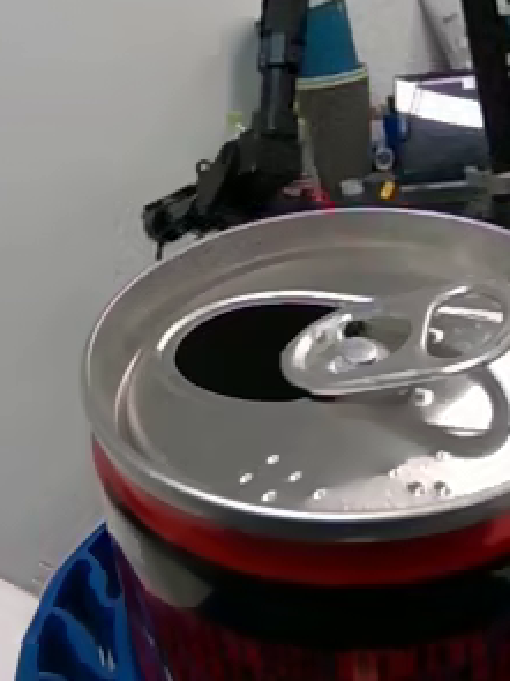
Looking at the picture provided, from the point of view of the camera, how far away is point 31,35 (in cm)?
144.9

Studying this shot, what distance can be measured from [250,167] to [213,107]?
1097 mm

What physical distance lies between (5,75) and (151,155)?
33.1 centimetres

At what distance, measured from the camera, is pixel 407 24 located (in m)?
2.324

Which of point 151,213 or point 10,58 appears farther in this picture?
point 10,58

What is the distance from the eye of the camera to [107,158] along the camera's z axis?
1.608 metres

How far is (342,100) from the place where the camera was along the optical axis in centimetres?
182.2

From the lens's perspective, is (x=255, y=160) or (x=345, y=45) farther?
(x=345, y=45)

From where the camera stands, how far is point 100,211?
1617 mm

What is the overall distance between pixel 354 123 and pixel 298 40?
116.3 cm

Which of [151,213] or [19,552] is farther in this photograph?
[19,552]

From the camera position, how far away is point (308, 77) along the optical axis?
1818 millimetres

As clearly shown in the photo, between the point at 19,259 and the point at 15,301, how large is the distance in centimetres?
6.7

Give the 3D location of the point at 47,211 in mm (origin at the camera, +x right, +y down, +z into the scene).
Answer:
(-342, -217, 1534)

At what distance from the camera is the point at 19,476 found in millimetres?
1593

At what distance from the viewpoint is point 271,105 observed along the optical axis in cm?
73.0

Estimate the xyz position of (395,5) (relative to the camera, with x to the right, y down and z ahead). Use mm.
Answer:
(366, -879, 2274)
